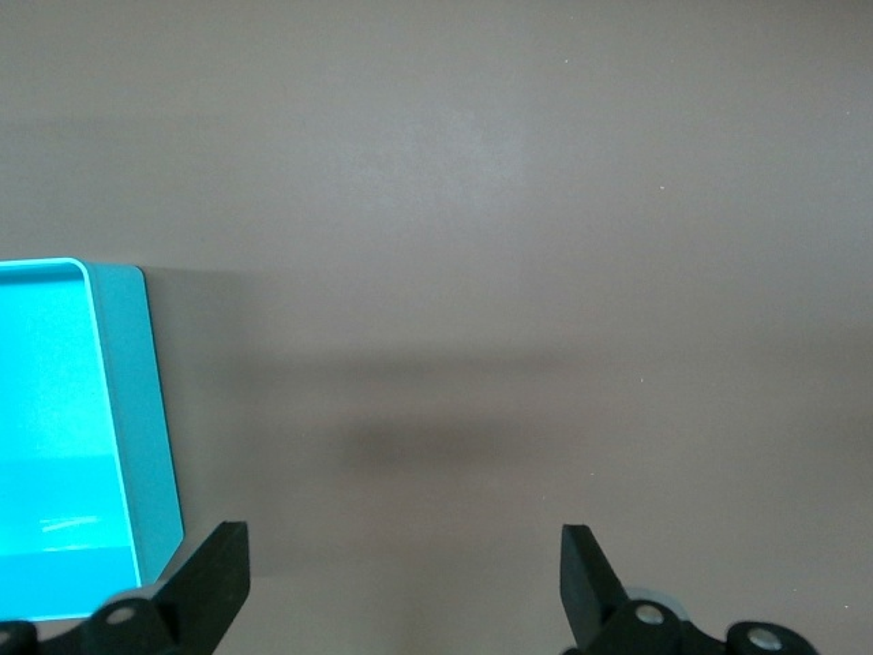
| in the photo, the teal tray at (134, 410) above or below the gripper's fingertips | above |
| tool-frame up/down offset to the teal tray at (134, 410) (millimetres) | 37 down |
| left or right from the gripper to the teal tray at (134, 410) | left |
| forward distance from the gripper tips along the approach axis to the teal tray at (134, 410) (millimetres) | 320 |
